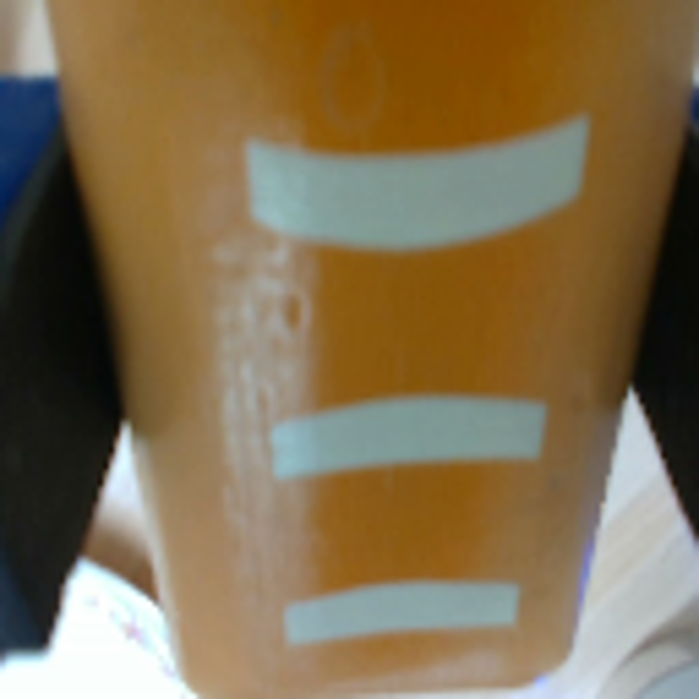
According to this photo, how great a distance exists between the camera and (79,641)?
410 millimetres

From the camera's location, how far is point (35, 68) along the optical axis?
0.31 meters

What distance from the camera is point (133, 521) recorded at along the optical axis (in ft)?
1.28

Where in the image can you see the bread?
[384,357]

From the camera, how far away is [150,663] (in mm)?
413

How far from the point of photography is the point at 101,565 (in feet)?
1.30
